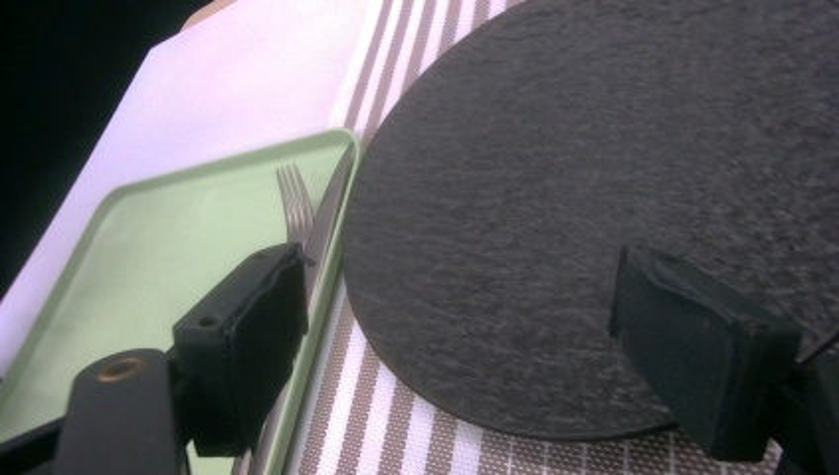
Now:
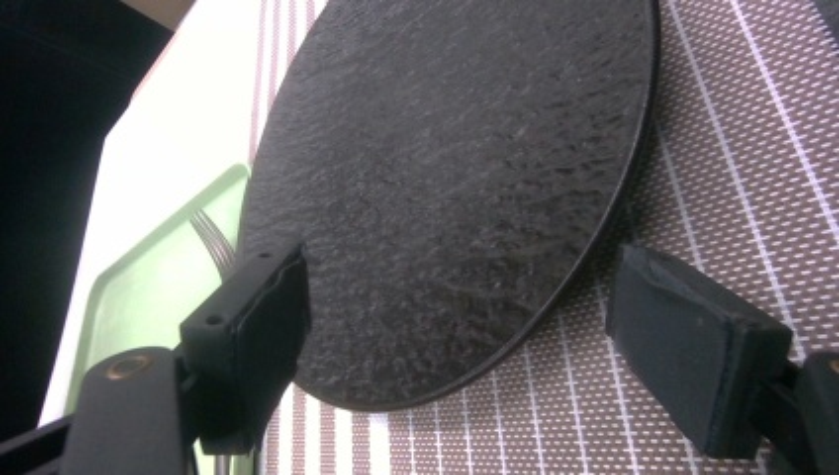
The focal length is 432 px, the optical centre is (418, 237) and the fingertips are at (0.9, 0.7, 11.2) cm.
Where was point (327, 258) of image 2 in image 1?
[445, 259]
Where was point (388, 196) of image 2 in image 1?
[533, 221]
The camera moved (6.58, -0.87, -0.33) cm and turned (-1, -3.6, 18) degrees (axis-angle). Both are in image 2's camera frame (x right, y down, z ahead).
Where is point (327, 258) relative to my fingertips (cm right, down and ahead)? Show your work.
Same point in image 1: (445, 259)
Lens distortion: small
Corrected for the turn = (445, 259) rotated by (1, 3.6, -18) degrees = (476, 238)
Parallax in x = 476 − 327 = 149 px
Pixels from centre = 476 − 418 = 58 px
Depth = (focal length × move right − pixels from centre × move ahead) / parallax = (432 × 6.58 − 58 × (-0.33)) / 149 = (2842.56 − (-19.14)) / 149 = 2861.7 / 149 = 19.2 cm
Right of the camera = (x − centre x) × depth / focal length = (327 − 418) × 19.2 / 432 = -4.0 cm
Down from the camera = (y − centre y) × depth / focal length = (258 − 237) × 19.2 / 432 = 0.9 cm
Offset = (right, down, depth) − fingertips = (-4.0, 0.9, 19.2) − (0.9, 0.7, 11.2) = (-4.9, 0.2, 8.0) cm
Would closing now pinch that exact spot? no
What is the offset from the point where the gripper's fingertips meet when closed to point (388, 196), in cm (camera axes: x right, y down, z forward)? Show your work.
Same point in image 1: (533, 221)
Lens distortion: small
Corrected for the turn = (533, 221) rotated by (1, 3.6, -18) degrees = (550, 173)
Parallax in x = 550 − 388 = 162 px
Pixels from centre = 550 − 418 = 132 px
Depth = (focal length × move right − pixels from centre × move ahead) / parallax = (432 × 6.58 − 132 × (-0.33)) / 162 = (2842.56 − (-43.56)) / 162 = 2886.12 / 162 = 17.8 cm
Right of the camera = (x − centre x) × depth / focal length = (388 − 418) × 17.8 / 432 = -1.2 cm
Down from the camera = (y − centre y) × depth / focal length = (196 − 237) × 17.8 / 432 = -1.7 cm
Offset = (right, down, depth) − fingertips = (-1.2, -1.7, 17.8) − (0.9, 0.7, 11.2) = (-2.1, -2.4, 6.6) cm
Would closing now pinch that exact spot? no
